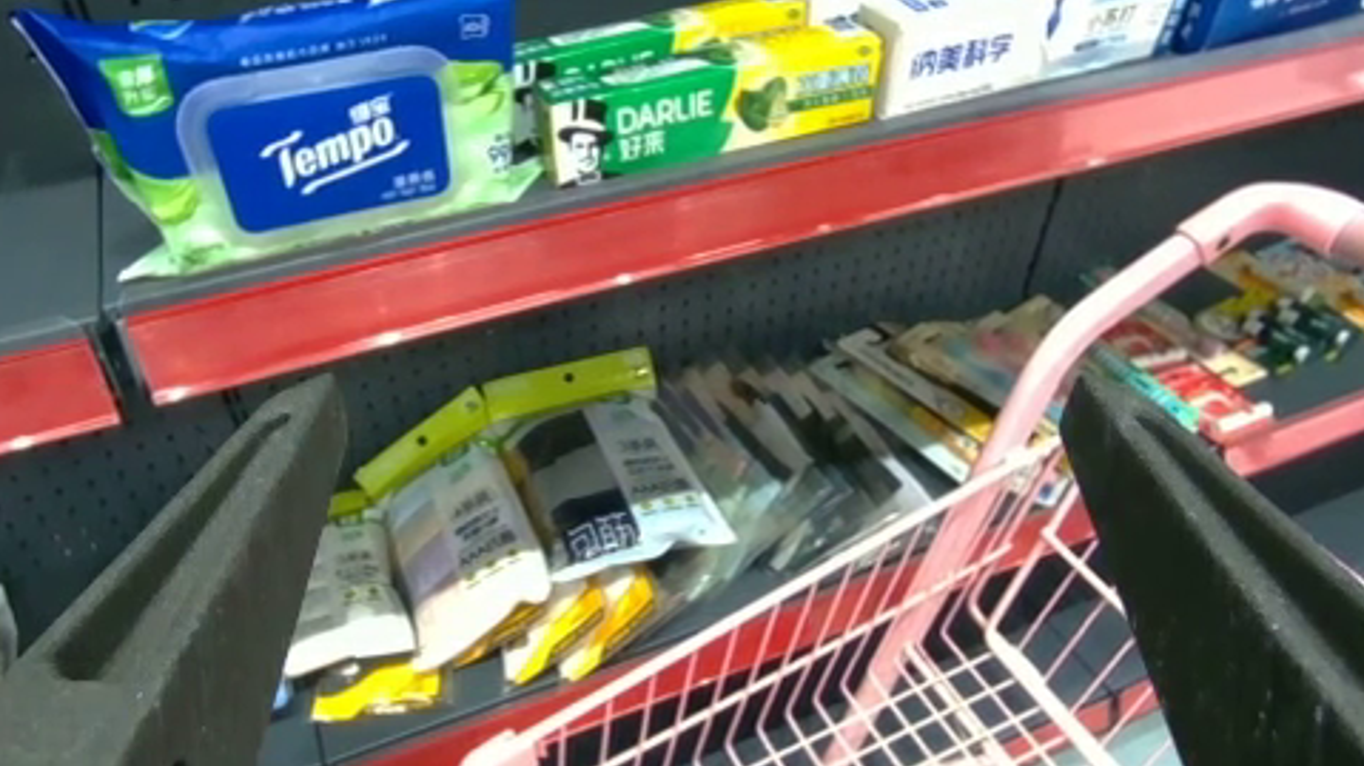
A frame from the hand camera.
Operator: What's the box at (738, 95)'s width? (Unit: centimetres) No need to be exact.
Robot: 5
